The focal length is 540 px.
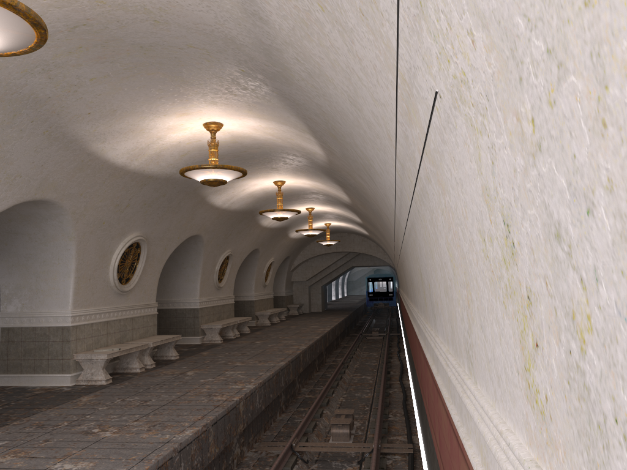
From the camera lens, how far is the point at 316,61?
3685mm

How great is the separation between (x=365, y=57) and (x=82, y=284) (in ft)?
27.3

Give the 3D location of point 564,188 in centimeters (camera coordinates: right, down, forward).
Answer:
(29, -5, 62)

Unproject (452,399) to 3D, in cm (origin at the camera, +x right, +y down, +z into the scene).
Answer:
(63, 75, 245)

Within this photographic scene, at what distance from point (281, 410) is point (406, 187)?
876 cm

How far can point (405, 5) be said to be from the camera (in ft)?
4.22

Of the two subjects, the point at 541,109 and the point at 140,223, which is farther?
the point at 140,223

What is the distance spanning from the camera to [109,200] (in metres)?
9.08

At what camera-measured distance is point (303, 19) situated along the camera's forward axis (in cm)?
305

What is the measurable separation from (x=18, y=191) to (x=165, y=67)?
9.02 feet

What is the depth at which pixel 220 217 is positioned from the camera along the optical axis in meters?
14.1

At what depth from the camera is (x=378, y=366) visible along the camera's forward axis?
1692cm

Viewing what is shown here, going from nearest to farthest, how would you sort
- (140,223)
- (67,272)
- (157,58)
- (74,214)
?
1. (157,58)
2. (74,214)
3. (67,272)
4. (140,223)

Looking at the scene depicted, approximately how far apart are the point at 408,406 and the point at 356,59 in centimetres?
990

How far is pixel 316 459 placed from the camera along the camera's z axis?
8.36 metres

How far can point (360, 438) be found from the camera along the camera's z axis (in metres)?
9.43

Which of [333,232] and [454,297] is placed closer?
[454,297]

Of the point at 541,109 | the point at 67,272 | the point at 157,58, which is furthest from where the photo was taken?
the point at 67,272

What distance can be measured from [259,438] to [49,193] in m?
5.11

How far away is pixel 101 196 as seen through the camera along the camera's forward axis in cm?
879

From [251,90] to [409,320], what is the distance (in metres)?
5.71

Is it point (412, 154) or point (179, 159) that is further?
point (179, 159)

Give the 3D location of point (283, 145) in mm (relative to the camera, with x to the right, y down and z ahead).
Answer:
(-502, -1505, 9176)
